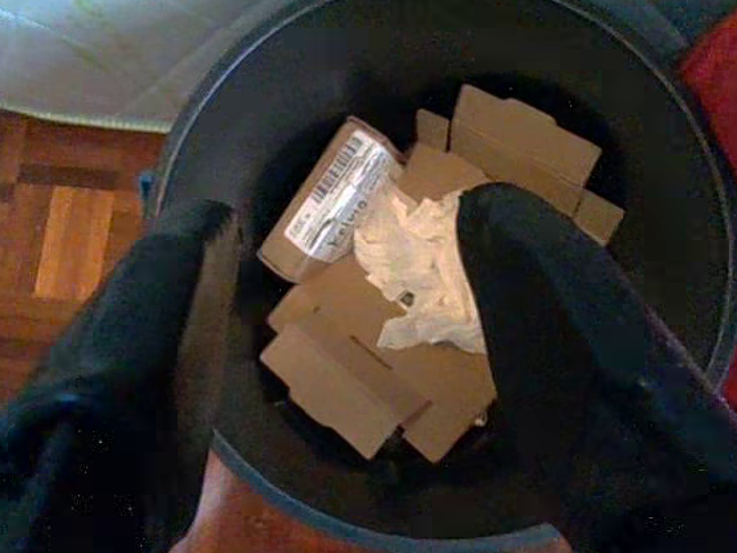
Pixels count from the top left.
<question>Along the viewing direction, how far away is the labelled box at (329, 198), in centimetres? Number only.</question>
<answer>37.9</answer>
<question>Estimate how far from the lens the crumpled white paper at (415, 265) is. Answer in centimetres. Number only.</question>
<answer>38.0</answer>
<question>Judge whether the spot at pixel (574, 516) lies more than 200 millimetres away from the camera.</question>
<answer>Nope.</answer>
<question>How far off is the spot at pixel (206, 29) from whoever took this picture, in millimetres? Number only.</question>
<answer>360</answer>
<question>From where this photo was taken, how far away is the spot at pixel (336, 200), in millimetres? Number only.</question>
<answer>381</answer>
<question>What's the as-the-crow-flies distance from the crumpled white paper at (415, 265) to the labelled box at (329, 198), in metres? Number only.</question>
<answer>0.077</answer>
